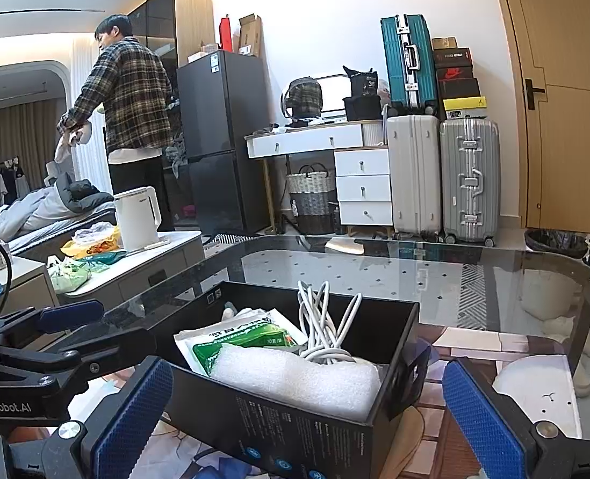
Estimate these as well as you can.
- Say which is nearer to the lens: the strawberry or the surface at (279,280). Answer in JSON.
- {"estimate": null}
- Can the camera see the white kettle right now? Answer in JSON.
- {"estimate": true}
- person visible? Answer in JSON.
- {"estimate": true}
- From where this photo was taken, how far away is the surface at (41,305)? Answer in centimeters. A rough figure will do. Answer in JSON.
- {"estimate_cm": 61}
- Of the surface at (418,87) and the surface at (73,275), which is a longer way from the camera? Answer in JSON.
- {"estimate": "surface at (418,87)"}
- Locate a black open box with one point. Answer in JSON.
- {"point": [309, 445]}
